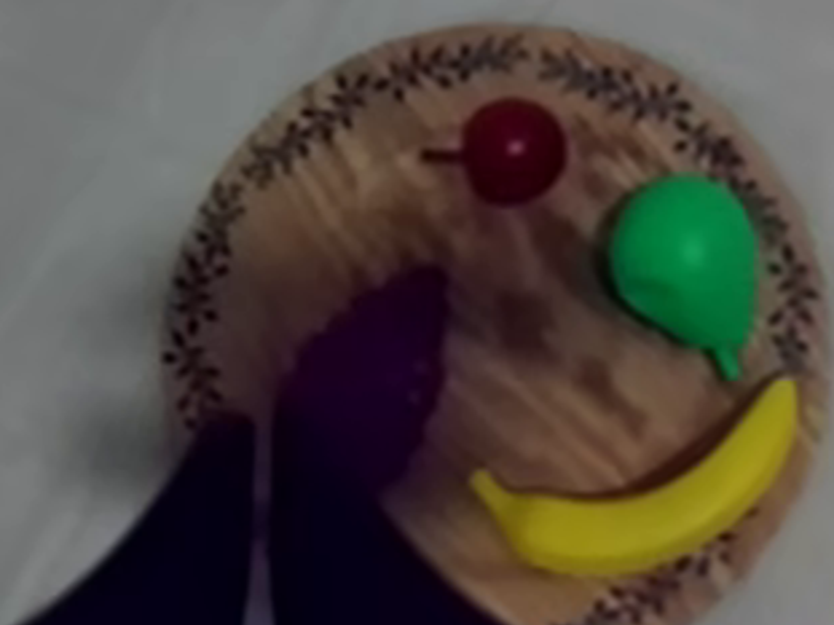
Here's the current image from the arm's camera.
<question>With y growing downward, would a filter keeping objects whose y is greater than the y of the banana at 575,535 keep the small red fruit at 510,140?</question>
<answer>no</answer>
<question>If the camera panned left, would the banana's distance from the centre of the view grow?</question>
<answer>yes</answer>
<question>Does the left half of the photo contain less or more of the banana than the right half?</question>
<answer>less</answer>
